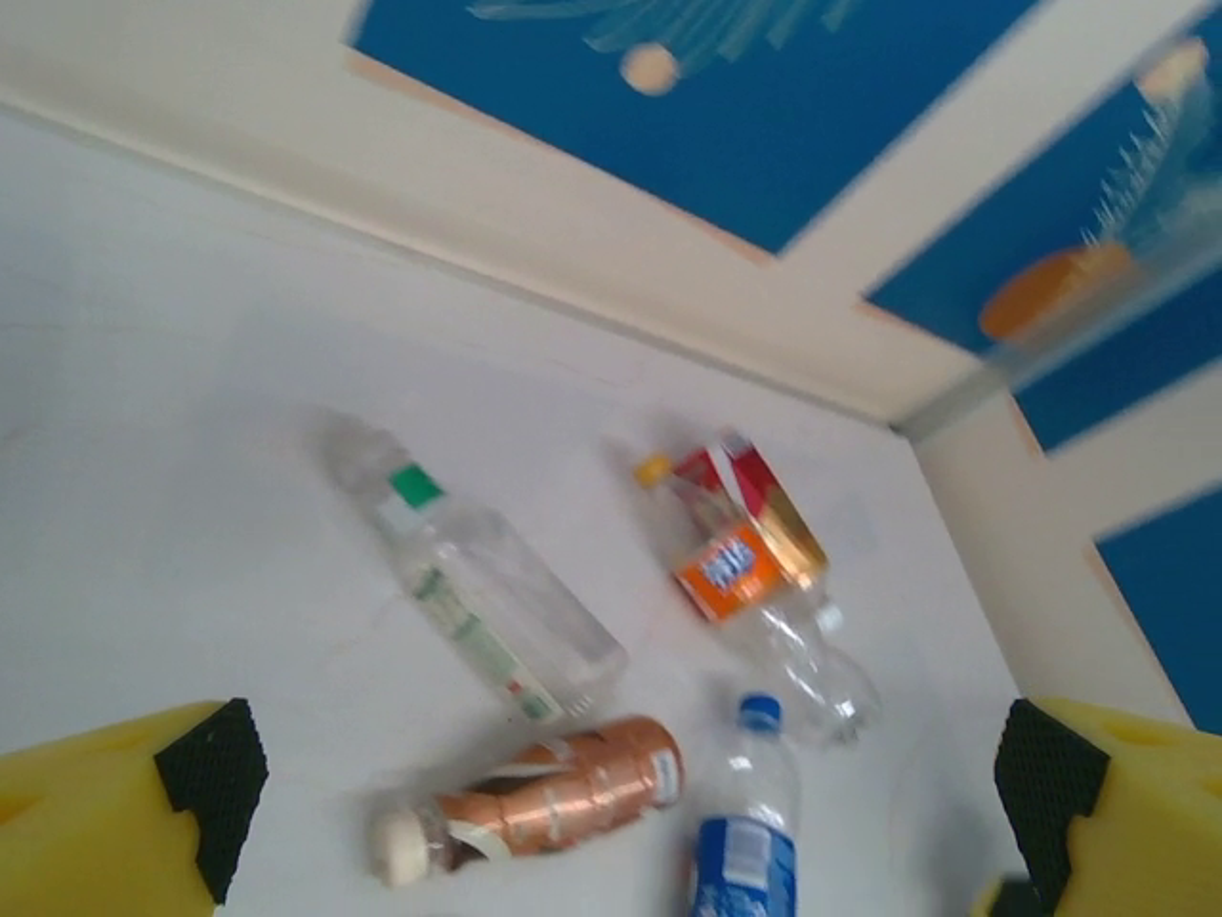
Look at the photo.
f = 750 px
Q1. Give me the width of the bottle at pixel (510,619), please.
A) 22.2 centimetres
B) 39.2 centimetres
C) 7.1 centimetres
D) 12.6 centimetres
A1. C

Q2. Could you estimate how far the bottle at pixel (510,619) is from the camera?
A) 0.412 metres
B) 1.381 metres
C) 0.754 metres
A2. A

